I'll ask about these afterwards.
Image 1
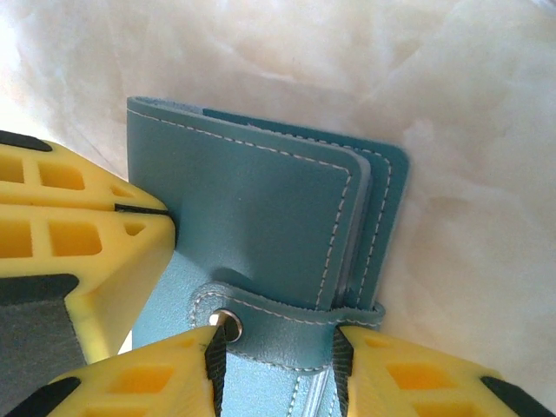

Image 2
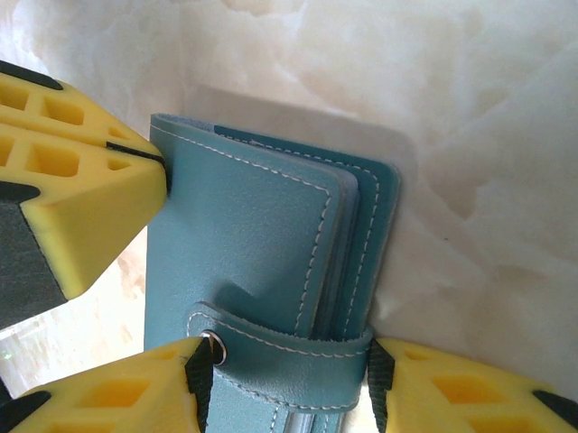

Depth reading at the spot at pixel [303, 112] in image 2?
0.091 meters.
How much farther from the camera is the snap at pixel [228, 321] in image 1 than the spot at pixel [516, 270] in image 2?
0.024 meters.
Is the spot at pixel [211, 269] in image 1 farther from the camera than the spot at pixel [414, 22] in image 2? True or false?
True.
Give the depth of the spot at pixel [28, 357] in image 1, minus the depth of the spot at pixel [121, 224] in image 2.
-0.033 meters.
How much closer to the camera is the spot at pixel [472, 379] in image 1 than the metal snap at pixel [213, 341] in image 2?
0.030 meters.
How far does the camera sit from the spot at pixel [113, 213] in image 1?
0.085 meters.
